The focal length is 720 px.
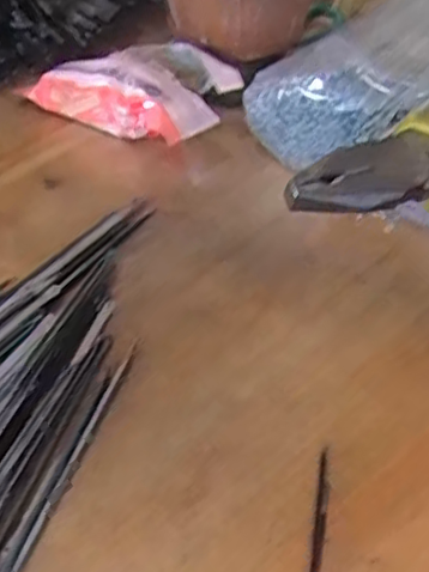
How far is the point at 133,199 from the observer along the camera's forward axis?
0.42 metres

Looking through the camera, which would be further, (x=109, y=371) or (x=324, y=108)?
(x=324, y=108)

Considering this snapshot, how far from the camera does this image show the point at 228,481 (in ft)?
0.97

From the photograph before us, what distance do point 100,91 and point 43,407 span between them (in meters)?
0.21

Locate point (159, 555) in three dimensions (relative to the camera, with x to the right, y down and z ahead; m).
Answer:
(-0.021, 0.106, 0.269)

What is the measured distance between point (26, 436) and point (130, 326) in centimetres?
7.7

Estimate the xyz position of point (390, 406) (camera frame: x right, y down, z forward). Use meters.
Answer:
(0.081, 0.056, 0.326)

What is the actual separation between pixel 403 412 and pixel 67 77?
0.28 meters

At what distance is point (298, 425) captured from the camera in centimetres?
31.5

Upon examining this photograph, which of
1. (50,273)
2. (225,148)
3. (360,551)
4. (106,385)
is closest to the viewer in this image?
(360,551)

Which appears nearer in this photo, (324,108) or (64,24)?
(324,108)

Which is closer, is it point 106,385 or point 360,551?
point 360,551

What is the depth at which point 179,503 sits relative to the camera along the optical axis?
0.29 metres

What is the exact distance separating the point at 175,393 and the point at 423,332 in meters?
0.13

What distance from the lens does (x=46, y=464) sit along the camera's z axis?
0.960 ft

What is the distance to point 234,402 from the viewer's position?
0.32 m

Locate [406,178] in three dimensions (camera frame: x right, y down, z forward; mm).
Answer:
(60, -32, 228)

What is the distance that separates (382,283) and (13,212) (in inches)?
8.09

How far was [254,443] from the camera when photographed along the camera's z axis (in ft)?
1.01

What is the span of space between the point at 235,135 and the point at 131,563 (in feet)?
0.94

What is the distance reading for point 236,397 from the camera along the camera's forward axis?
1.062ft

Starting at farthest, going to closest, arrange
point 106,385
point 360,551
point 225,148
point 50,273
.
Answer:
point 225,148, point 50,273, point 106,385, point 360,551

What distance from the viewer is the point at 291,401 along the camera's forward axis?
0.32m
